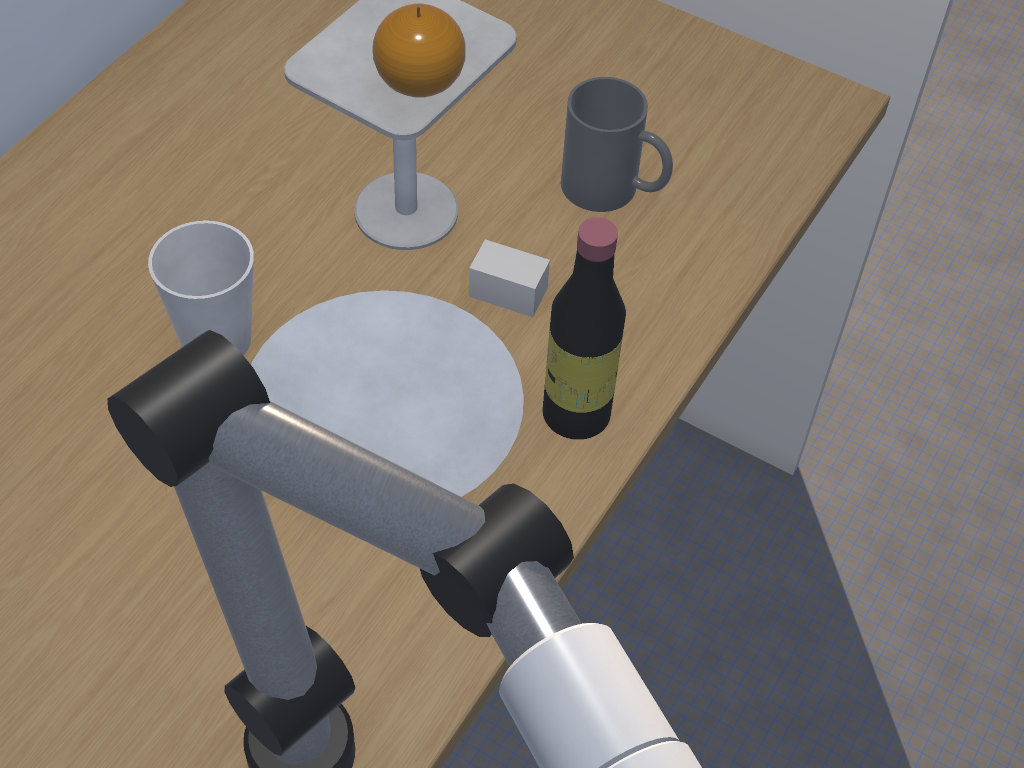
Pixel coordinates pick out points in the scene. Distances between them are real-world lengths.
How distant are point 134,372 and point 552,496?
386 millimetres

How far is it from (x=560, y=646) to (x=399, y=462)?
506 mm

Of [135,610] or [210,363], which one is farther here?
[135,610]

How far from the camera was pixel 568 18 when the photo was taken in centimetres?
165.2

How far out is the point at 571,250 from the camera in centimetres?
144.9

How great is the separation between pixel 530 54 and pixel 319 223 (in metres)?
0.32

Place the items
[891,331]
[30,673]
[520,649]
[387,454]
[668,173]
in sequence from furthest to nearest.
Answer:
[891,331], [668,173], [387,454], [30,673], [520,649]

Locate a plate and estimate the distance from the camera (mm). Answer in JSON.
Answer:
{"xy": [400, 382], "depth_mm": 1342}

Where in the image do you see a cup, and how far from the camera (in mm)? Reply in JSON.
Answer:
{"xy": [203, 272], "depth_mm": 1344}

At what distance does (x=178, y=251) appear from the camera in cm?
131.5

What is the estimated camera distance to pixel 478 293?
1.40 meters

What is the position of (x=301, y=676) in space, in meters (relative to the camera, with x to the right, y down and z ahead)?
(-0.139, 0.193, 1.009)

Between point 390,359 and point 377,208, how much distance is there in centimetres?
18.1

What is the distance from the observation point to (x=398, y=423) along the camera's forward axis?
1.32 metres

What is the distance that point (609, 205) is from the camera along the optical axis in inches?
58.06

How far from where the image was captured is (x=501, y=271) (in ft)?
4.52

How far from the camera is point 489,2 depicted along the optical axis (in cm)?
166.3

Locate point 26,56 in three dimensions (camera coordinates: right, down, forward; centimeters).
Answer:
(-46.5, -31.4, 146.2)

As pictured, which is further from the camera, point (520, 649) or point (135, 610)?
point (135, 610)
